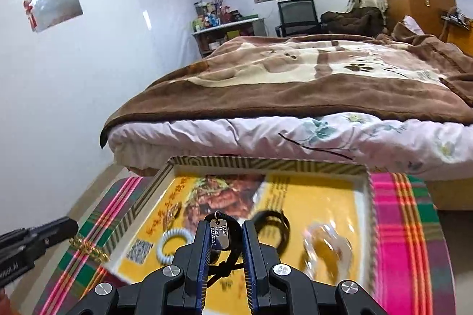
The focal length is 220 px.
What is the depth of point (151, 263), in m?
0.268
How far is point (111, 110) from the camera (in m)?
1.422
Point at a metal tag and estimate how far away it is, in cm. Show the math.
Location: (218, 227)
Endpoints: (218, 219), (221, 250)
Apparent size = √((221 − 218)² + (250 − 219)²) = 31 px
True size ≈ 1.7 cm
Distance = focal length × true size ÷ apparent size = 220 × 1.7 ÷ 31 = 12.1 cm
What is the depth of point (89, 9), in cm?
104.2
